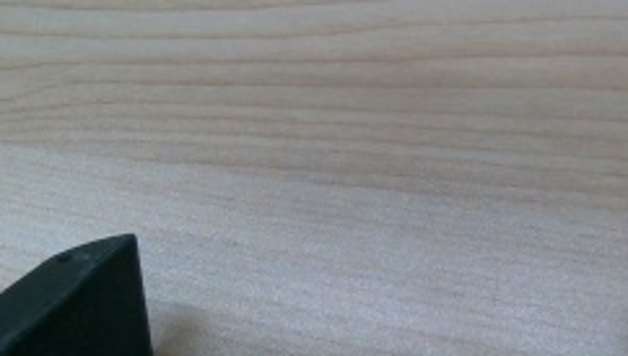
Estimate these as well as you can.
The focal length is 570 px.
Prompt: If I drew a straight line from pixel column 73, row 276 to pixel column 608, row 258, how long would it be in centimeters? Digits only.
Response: 9

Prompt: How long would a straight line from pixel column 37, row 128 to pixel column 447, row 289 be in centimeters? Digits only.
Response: 9

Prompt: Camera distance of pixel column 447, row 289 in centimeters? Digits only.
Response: 10

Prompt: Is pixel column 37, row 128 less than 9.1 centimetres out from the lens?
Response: No.

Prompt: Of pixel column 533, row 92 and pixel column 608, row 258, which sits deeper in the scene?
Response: pixel column 533, row 92

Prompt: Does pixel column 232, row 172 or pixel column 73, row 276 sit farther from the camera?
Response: pixel column 232, row 172

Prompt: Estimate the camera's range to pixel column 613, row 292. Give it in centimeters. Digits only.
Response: 10

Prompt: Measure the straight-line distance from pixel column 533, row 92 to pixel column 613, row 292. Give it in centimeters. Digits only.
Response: 5

